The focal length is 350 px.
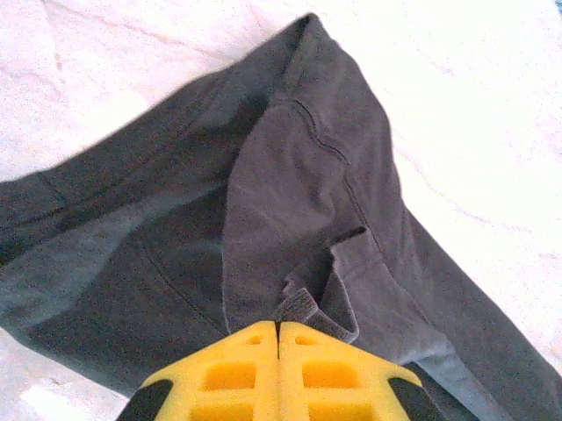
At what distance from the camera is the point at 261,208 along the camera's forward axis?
21.5 centimetres

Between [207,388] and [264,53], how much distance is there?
0.743ft

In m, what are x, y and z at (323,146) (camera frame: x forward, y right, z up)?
(0.251, 0.035, 0.047)

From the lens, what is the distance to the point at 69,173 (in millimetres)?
192

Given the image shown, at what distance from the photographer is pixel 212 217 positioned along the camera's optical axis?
0.222 metres

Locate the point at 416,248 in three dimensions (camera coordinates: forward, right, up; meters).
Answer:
(0.304, 0.125, -0.033)

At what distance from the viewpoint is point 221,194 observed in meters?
0.225

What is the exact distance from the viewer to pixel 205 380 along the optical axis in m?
0.068

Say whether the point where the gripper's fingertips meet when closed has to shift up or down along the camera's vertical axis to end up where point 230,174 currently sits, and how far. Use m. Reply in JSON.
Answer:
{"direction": "up", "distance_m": 0.058}

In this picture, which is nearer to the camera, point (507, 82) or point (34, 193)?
point (34, 193)

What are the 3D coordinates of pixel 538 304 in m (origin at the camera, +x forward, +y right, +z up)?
(0.389, 0.300, -0.106)

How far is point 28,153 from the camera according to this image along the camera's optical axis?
0.189m

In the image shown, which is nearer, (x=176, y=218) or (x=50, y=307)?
(x=50, y=307)

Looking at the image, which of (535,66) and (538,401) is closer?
(538,401)

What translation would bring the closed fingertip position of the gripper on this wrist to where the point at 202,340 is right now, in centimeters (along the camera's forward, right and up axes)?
(12.2, -4.7, -4.6)

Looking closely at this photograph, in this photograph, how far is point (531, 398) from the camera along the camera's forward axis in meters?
0.325

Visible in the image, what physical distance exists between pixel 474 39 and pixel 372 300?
31.2 cm

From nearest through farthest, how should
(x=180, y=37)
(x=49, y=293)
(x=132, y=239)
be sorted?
(x=49, y=293) → (x=132, y=239) → (x=180, y=37)

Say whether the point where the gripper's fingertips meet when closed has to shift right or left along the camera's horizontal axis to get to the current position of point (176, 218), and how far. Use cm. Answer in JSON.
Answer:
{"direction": "left", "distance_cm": 6.2}

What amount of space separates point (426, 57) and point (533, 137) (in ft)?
0.606

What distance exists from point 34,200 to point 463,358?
35.3cm

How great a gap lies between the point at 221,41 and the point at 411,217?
0.211 m

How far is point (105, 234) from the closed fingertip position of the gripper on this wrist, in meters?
0.132

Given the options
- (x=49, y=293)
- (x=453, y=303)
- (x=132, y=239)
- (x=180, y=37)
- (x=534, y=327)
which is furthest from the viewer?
(x=534, y=327)

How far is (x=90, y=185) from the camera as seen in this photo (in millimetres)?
197

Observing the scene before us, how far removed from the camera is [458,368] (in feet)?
0.947

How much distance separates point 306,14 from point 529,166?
0.319m
